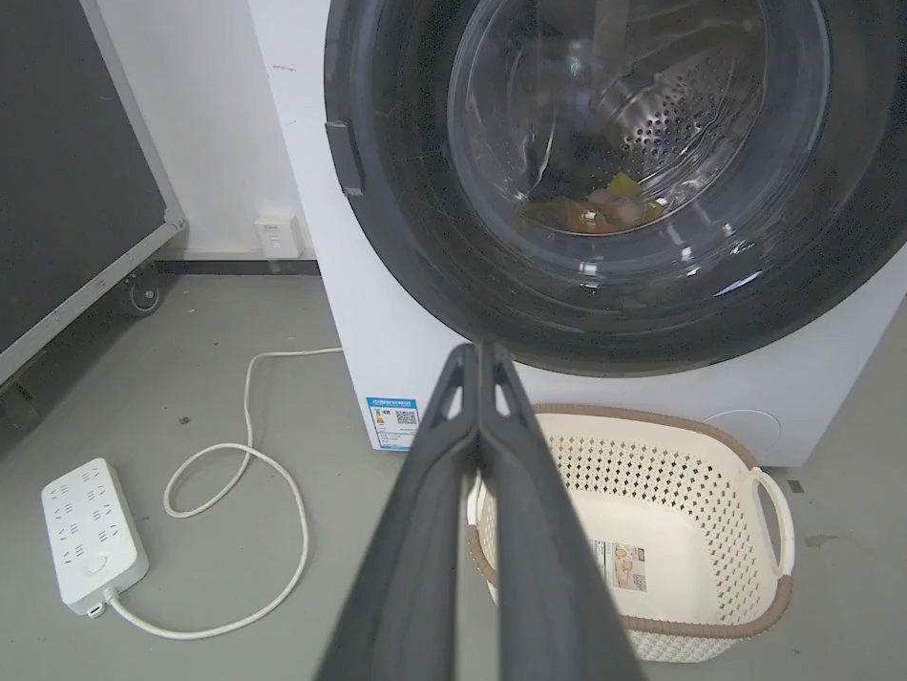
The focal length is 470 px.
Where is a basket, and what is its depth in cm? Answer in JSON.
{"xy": [664, 478], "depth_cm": 60.4}
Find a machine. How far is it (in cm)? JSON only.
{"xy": [629, 182], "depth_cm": 45.2}
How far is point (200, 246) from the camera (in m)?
1.194
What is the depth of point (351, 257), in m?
0.494
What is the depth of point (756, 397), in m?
0.560
